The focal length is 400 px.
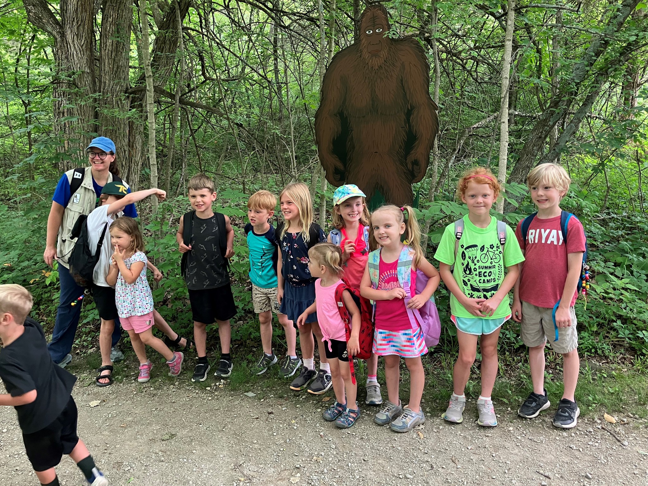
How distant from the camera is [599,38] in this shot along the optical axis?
14.3 feet

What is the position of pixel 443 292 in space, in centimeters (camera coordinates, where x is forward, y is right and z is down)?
(381, 114, 47)

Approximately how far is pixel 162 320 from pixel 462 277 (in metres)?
2.60

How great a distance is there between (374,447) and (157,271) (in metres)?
2.26

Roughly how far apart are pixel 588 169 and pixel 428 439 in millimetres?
5601

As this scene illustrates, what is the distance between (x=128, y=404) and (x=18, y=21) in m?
6.48

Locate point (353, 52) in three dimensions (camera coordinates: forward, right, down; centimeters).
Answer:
(360, 26, -171)

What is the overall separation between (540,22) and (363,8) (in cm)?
241

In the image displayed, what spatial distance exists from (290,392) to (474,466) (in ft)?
4.78

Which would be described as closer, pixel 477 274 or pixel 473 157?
pixel 477 274

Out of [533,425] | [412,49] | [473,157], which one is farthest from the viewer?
[473,157]

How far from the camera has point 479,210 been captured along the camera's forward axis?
2566 millimetres

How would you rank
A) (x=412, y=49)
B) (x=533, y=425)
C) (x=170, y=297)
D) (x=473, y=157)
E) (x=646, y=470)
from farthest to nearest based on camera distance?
1. (x=473, y=157)
2. (x=170, y=297)
3. (x=412, y=49)
4. (x=533, y=425)
5. (x=646, y=470)

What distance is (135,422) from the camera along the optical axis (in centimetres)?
294

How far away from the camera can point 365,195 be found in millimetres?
3770

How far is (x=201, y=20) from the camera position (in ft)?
18.6

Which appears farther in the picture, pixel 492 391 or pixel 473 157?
pixel 473 157

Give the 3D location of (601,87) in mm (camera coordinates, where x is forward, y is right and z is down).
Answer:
(4562, 3149, -1764)

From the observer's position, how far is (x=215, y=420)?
294cm

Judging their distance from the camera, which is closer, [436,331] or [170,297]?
[436,331]

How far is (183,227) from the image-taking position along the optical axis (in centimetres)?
342

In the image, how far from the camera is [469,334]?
2688 mm

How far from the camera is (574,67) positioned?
4.52 meters
